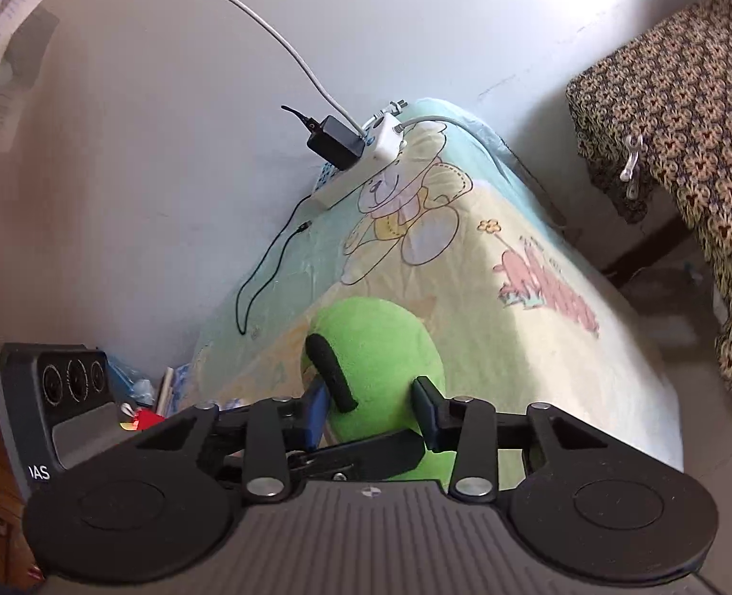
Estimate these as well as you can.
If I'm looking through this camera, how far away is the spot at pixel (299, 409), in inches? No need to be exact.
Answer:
4 in.
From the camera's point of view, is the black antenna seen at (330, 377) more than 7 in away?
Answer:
No.
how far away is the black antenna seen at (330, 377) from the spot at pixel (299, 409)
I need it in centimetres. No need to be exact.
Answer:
3 cm.
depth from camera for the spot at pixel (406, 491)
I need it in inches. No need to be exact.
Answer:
2 in.
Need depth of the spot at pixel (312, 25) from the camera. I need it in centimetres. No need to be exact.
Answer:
42 cm.
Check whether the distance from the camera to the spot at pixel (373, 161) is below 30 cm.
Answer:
No.
